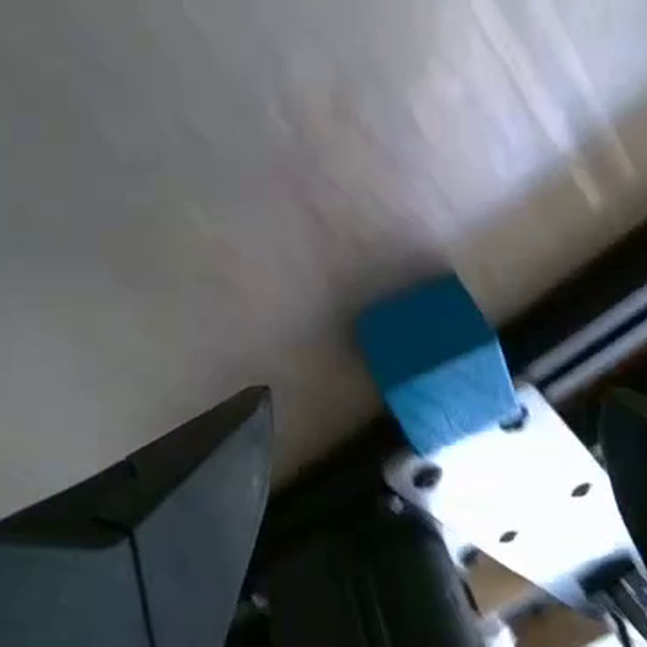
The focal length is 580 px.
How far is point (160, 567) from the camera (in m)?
0.064
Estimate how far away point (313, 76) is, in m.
0.112
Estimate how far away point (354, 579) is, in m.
0.158
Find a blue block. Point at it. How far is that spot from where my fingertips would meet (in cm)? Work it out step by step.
Where the fingertips would meet: pixel (439, 422), depth: about 10.9 cm
Blue block: pixel (426, 338), depth: about 13.6 cm
Forward = object depth - fingertip depth = 13.6 - 10.9 = 2.7 cm
Right of the fingertips: about 0.0 cm
Down from the fingertips: about -1.5 cm
Distance = sqrt(forward^2 + right^2 + down^2) = sqrt(2.7^2 + 0.0^2 + (-1.5)^2) = 3.1 cm
